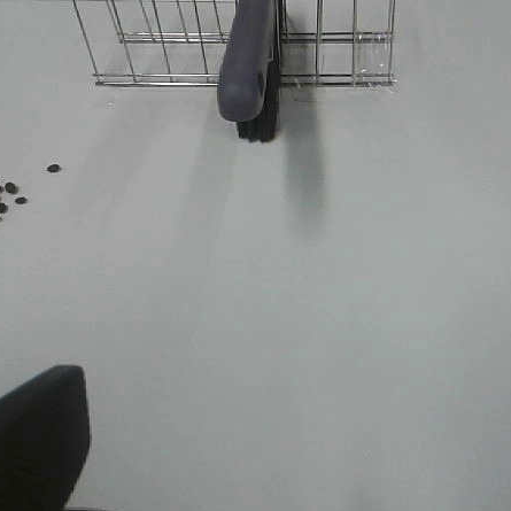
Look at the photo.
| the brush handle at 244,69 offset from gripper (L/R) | left 1.6 inches |
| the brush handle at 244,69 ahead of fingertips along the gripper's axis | 10.9 inches |
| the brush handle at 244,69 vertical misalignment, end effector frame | up 2.1 inches |
